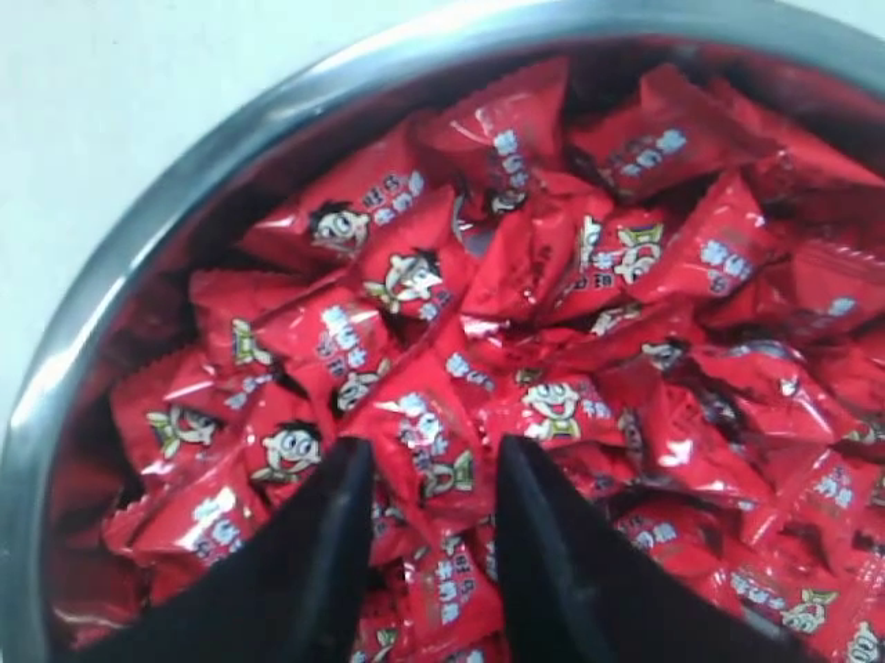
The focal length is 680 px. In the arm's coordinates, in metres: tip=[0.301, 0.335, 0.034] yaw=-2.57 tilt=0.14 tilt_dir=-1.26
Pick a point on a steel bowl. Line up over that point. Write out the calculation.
Steel bowl: at (812, 68)
Going straight down, the gripper lands at: (434, 462)
Error right in the image ≈ 0.065 m
Error up in the image ≈ 0.073 m
Image right, in the arm's axes = (cos(yaw), sin(yaw)) = (cos(-2.57), sin(-2.57)) = (-0.841, -0.541)
Image up, in the arm's axes = (-sin(yaw), cos(yaw)) = (0.541, -0.841)
Move = error right × image right + error up × image up = 0.065 × (-0.841, -0.541) + 0.073 × (0.541, -0.841) = (-0.015, -0.097) m
New position = tip + move = (0.301, 0.335) + (-0.015, -0.097) = (0.286, 0.238) m
Length of the move = √((-0.015)² + (-0.097)²) = 0.098 m
Lined up already (within 0.02 m)? 0.098 ≥ 0.02, so no
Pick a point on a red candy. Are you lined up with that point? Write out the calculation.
Red candy: at (671, 137)
Going straight down, the gripper lands at: (434, 462)
Error right in the image ≈ 0.043 m
Error up in the image ≈ 0.061 m
Image right, in the arm's axes = (cos(yaw), sin(yaw)) = (cos(-2.57), sin(-2.57)) = (-0.841, -0.541)
Image up, in the arm's axes = (-sin(yaw), cos(yaw)) = (0.541, -0.841)
Move = error right × image right + error up × image up = 0.043 × (-0.841, -0.541) + 0.061 × (0.541, -0.841) = (-0.003, -0.075) m
New position = tip + move = (0.301, 0.335) + (-0.003, -0.075) = (0.298, 0.260) m
Length of the move = √((-0.003)² + (-0.075)²) = 0.075 m
Lined up (within 0.02 m)? 0.075 ≥ 0.02, so no
